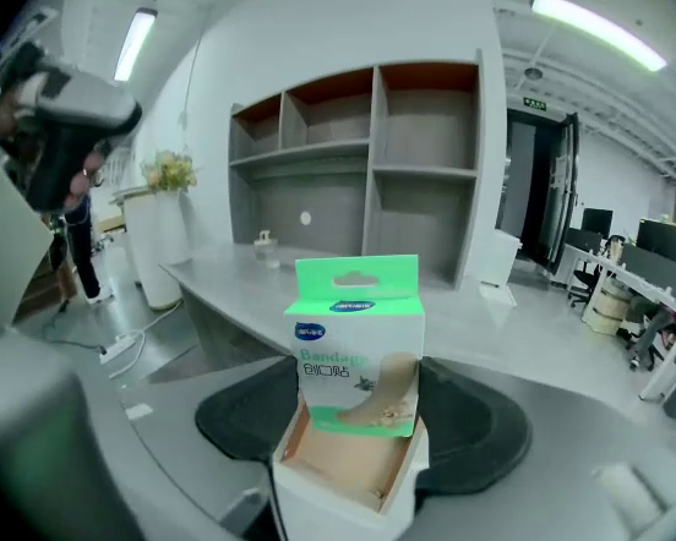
- In terms of distance from the camera, does the spot at <363, 338> exceed the spot at <305, 252>?
- no
- How far back from the lens is the spot at <287, 129> (cm)?
- ~49.8 centimeters
- In this picture, how far from the camera is the spot at <192, 349> (cm)?
- ~74.2 centimeters
